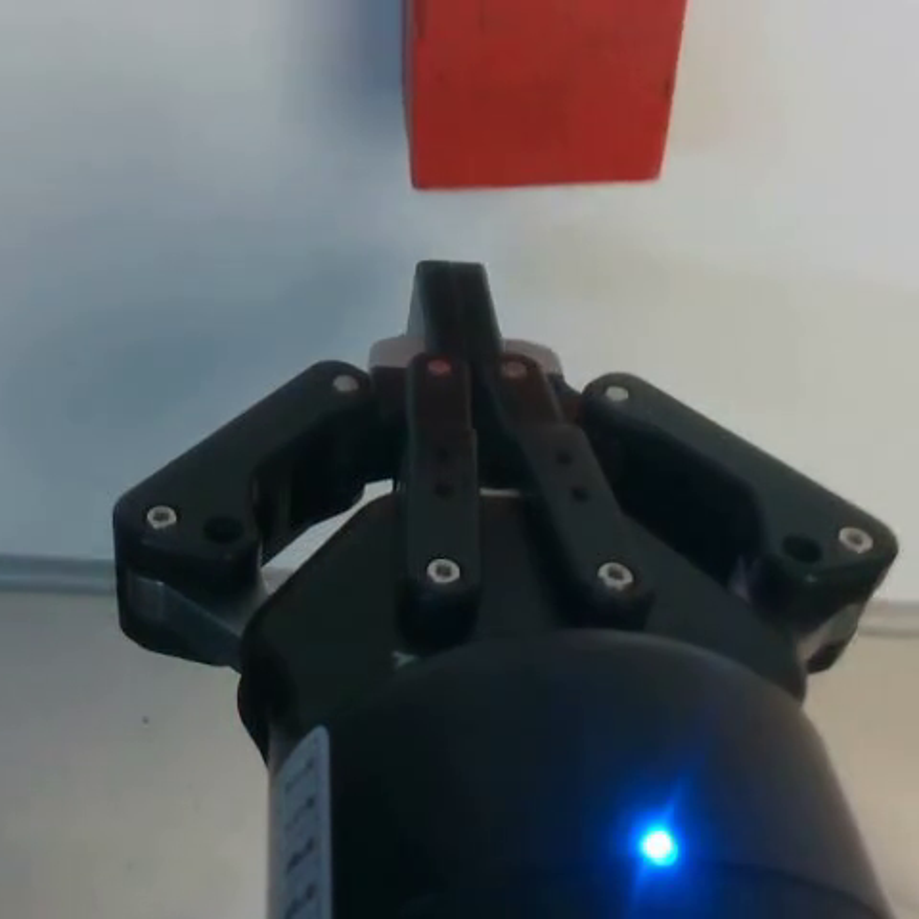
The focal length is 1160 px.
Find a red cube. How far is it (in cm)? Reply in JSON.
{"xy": [542, 90], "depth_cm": 22.1}
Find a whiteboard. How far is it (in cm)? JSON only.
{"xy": [75, 232], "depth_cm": 30.1}
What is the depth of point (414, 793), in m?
0.111
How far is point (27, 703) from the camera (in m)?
0.454
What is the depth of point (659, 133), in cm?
22.6
